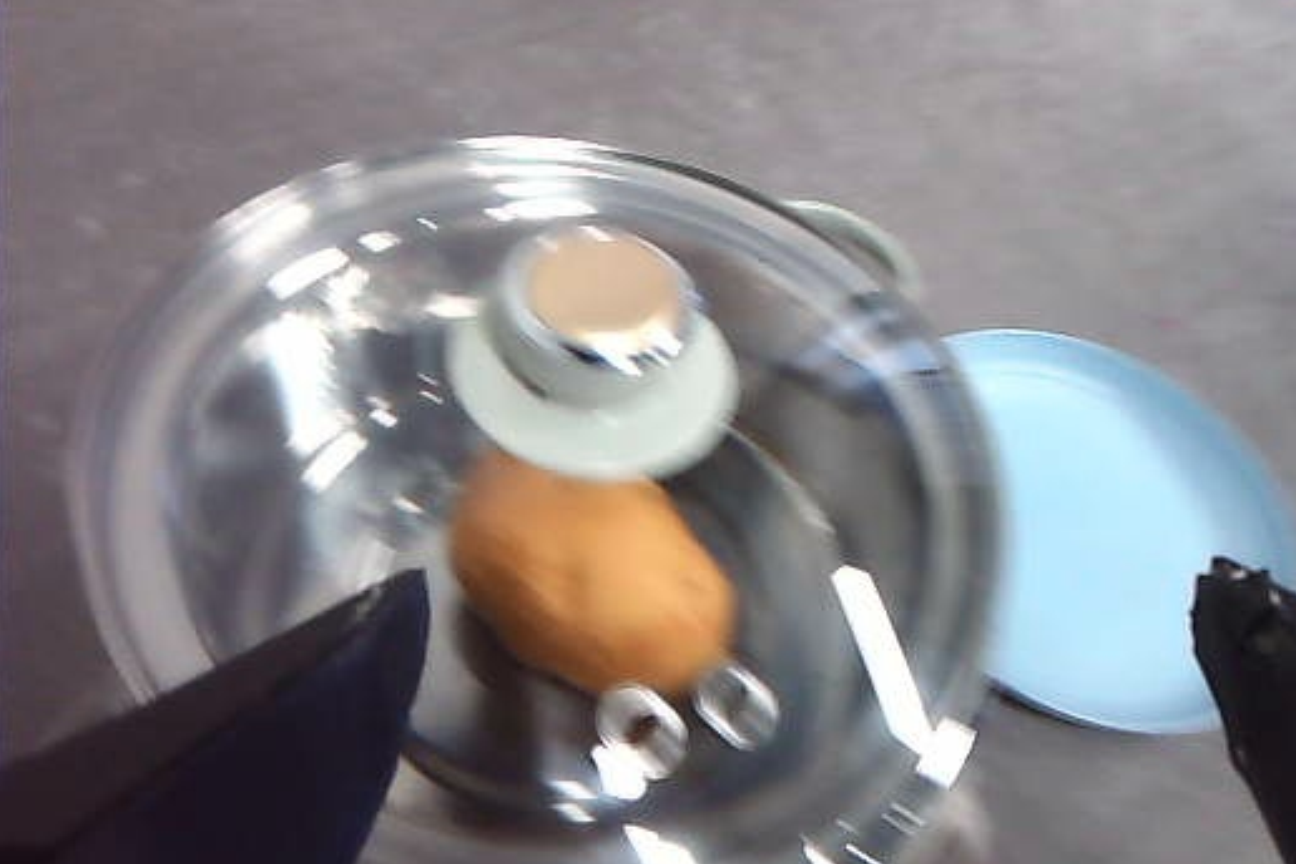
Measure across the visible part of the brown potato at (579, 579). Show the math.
Real size ≈ 9.1 cm
Opposite edges: (451, 555), (737, 610)
Size in the image = √((737 − 451)² + (610 − 555)²) = 291 px
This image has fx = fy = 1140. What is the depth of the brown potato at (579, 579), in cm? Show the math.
Depth = focal length × real size ÷ size in the image = 1140 × 9.1 ÷ 291 = 35.6 cm
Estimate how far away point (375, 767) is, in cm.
11.6
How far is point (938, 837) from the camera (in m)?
0.41
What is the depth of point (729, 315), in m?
0.40
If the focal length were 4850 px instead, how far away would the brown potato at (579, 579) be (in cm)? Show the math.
Depth = focal length × real size ÷ size in the image = 4850 × 9.1 ÷ 291 = 151.7 cm
